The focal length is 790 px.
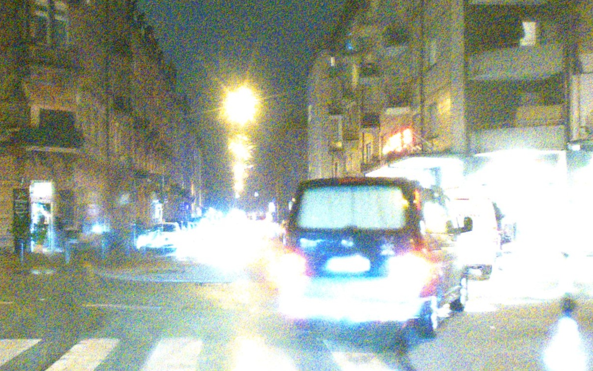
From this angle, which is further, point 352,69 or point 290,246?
point 352,69

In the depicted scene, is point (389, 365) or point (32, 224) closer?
point (389, 365)

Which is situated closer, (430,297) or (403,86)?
(430,297)

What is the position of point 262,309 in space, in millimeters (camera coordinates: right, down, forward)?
(-541, 1905, 12537)

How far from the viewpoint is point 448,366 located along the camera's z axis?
317 inches

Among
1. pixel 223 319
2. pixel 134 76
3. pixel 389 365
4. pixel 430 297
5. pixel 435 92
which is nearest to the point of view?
pixel 389 365

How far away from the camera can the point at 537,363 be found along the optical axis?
537 centimetres

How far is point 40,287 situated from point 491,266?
1029 centimetres

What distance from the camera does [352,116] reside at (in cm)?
5568

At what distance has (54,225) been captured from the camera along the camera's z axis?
3548 cm

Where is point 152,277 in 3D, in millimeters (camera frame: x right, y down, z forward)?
(-3406, 2054, 18306)

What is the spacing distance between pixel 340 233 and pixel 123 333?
3.12 meters

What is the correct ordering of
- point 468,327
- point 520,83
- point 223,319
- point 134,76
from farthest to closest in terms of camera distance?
point 134,76 > point 520,83 > point 223,319 > point 468,327

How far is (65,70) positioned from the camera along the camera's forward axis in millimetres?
35522

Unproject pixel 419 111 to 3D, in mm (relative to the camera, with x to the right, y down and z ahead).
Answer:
(5414, -3090, 35285)

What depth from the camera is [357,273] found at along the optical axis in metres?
9.32

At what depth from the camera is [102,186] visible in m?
44.8

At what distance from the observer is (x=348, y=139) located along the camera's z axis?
55.5 metres

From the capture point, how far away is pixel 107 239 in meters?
43.9

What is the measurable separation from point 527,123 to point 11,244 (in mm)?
21864

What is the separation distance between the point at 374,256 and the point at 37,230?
100 ft

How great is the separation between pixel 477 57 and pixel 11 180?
66.4ft

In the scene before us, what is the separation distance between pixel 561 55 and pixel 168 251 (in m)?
19.2
